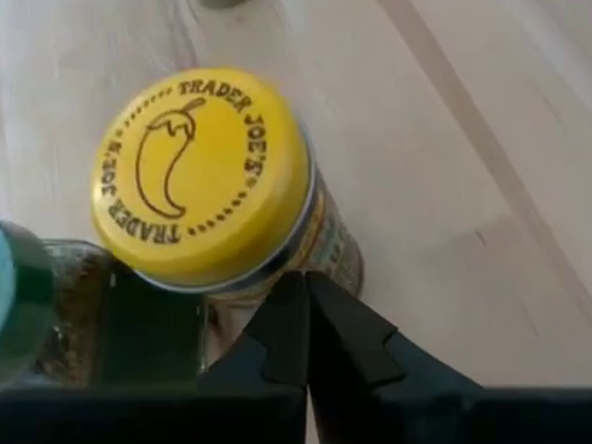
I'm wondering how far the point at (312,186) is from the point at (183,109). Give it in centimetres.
around 3.4 centimeters

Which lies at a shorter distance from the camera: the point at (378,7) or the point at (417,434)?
the point at (417,434)

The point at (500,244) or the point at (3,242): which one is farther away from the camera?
the point at (500,244)

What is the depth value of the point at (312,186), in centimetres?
around 10.4 centimeters

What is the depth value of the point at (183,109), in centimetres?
around 10.3 centimeters

